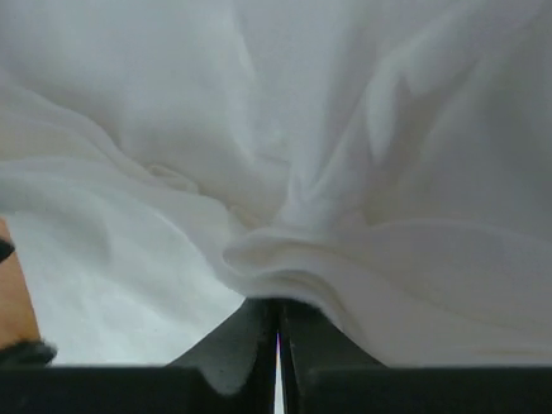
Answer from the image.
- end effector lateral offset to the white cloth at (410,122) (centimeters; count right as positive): 2.7
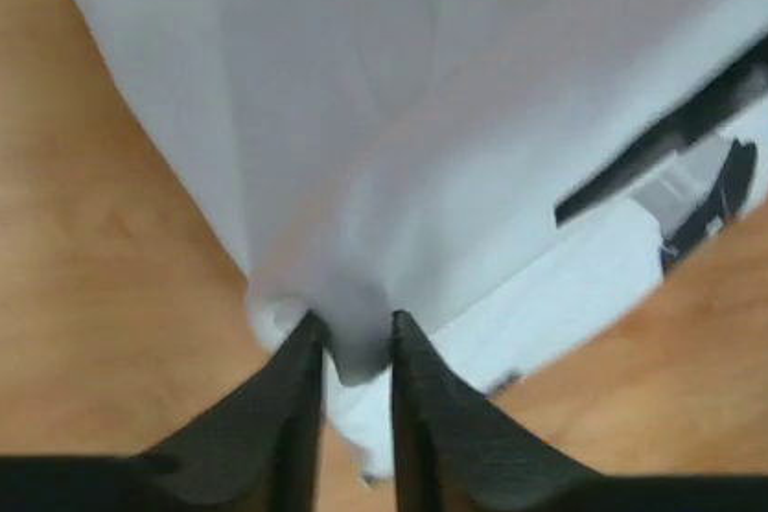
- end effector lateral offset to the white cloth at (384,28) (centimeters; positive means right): 0.8
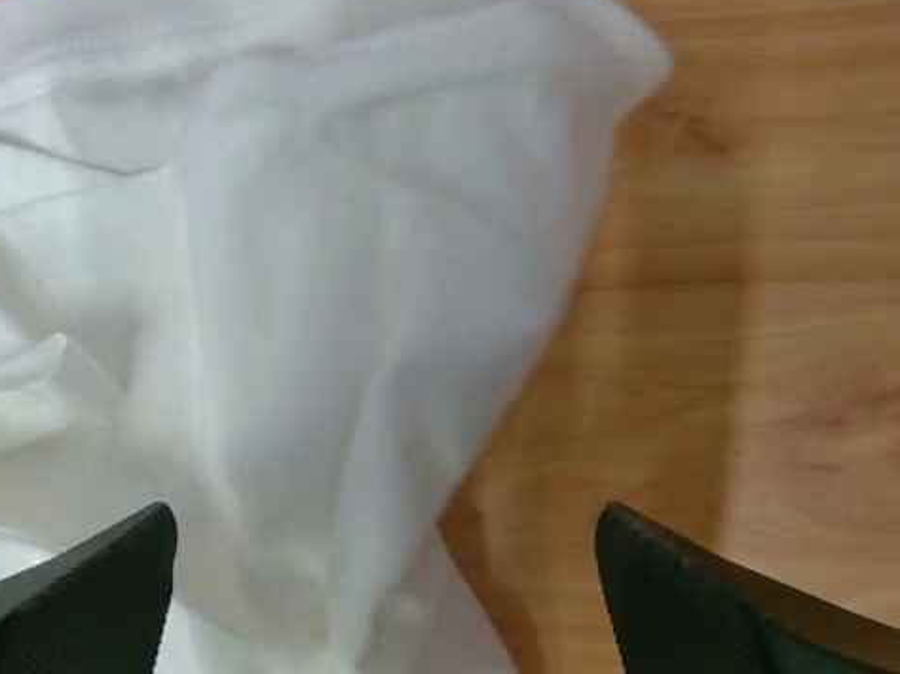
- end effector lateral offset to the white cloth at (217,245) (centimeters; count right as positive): -3.2
